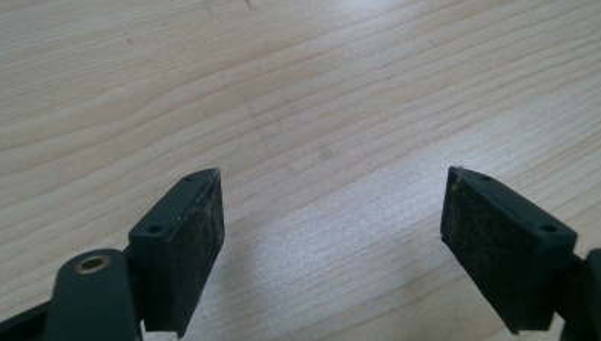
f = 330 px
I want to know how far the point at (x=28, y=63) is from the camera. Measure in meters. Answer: Approximately 0.158 m
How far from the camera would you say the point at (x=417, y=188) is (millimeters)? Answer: Approximately 129 mm
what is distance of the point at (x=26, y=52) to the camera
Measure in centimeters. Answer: Approximately 16.1 cm
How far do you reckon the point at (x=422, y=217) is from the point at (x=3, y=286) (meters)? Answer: Approximately 0.149 m
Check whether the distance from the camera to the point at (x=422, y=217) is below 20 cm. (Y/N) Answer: Y
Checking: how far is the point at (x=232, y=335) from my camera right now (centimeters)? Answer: Approximately 10.6 cm
